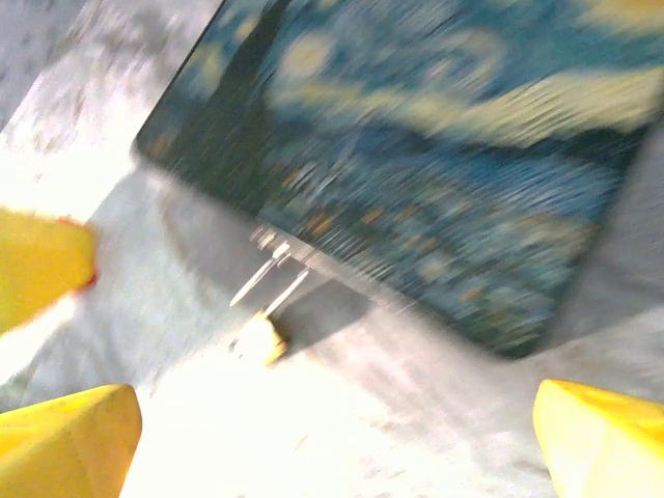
I want the one farther from the camera, the point at (120, 32) or the point at (559, 93). -> The point at (120, 32).
Now determine: the point at (408, 420) or the point at (412, 54), which is farther from the camera? -> The point at (408, 420).
Next, the distance between the point at (423, 434) and the point at (120, 32). (in centimeters) A rough figure will do. -> 51 centimetres.
distance from camera to the point at (560, 234)? (in centimeters) A rough figure will do. -> 14 centimetres.
Give the 3D distance separating the point at (412, 54) and the point at (408, 420). (in centimeters) A rough figure will do. -> 19 centimetres.
